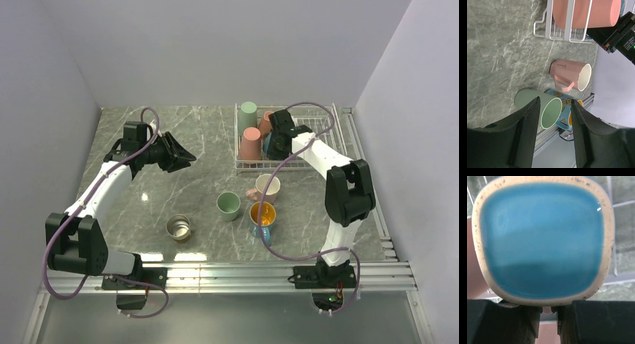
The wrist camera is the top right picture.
The side-to-side move that centers the gripper on the pale pink mug @ x=570, y=73 is 3 cm to the right.
With the gripper as reference, the mint green cup @ x=528, y=97 sits to the left.
From the fingertips, the distance to the blue butterfly mug @ x=562, y=119 comes to 26 cm.
